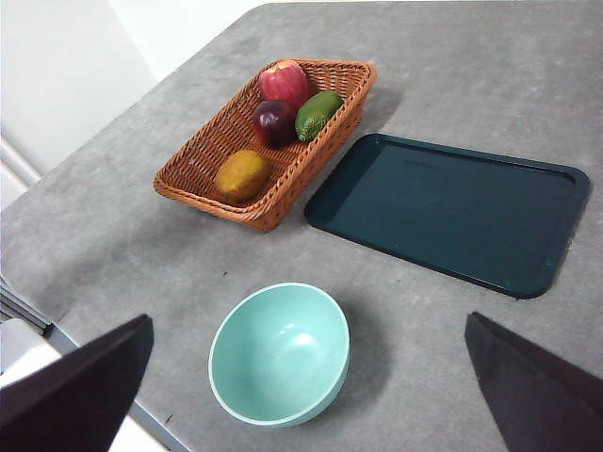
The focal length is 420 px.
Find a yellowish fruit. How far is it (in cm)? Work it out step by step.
Location: (242, 174)
Edge pixels: (222, 195), (262, 155)
Apparent span = √((262 - 222)² + (195 - 155)²) = 57 px
Physical span ≈ 7.0 cm
Depth = focal length × physical span / apparent span = 420 × 7.0 / 57 = 51.6 cm
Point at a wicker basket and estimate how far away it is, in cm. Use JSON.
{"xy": [203, 178], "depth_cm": 57.9}
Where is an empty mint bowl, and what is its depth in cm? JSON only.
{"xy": [279, 354], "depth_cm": 38.7}
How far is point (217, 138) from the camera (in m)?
0.590
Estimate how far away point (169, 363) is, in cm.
42.7
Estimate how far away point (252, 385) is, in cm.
36.2
